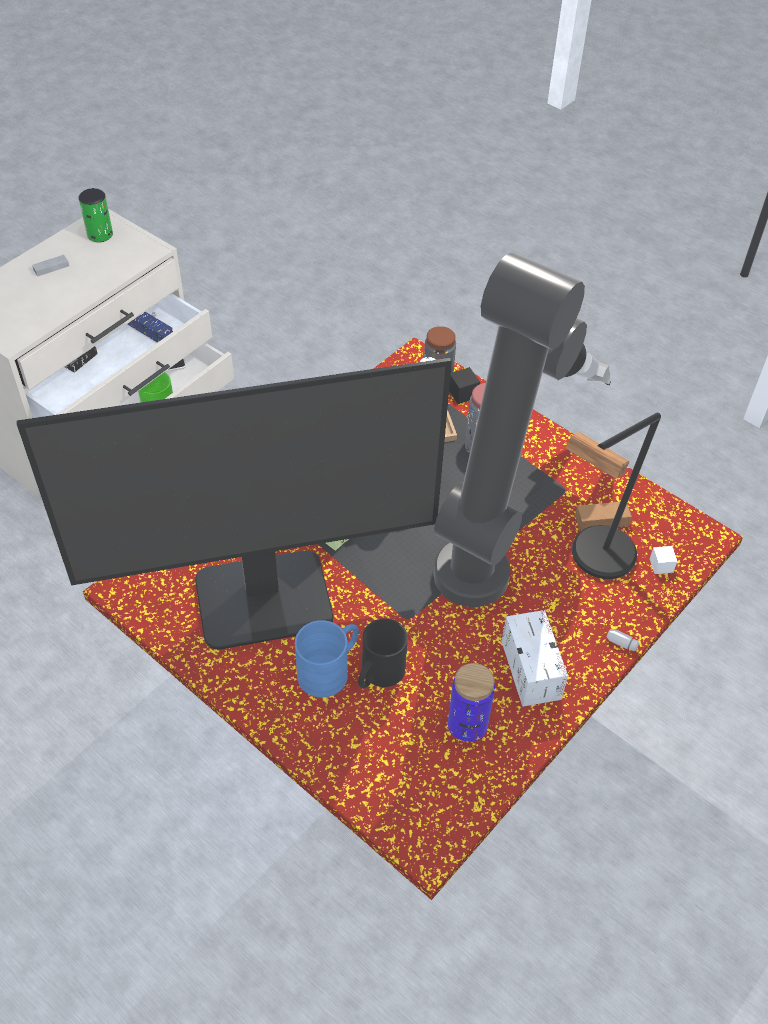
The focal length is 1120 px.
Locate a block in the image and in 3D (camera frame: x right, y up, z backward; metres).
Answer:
[663,560], at (0.488, -0.085, -1.962)

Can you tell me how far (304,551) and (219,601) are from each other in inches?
6.99

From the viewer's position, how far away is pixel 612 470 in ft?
5.357

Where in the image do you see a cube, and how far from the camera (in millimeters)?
[463,384], 2210 millimeters

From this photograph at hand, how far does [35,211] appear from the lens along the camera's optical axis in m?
3.859

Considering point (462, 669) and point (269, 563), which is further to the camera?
point (269, 563)

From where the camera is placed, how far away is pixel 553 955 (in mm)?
2319

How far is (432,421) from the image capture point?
167.2cm

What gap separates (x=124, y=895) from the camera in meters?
2.380

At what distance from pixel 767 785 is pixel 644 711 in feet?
1.038

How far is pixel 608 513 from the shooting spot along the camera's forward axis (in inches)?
80.04

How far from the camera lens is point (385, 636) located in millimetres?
1839

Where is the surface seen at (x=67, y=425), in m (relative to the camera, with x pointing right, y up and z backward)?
(-0.426, 0.117, -1.513)

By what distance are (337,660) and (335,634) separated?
68 mm

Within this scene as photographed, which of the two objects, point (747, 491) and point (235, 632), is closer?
point (235, 632)

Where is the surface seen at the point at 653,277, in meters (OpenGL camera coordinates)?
(0.888, 0.773, -3.701)

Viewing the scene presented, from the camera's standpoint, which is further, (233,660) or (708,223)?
(708,223)

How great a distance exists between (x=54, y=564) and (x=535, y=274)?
1811 millimetres

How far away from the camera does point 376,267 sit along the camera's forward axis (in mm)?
3706
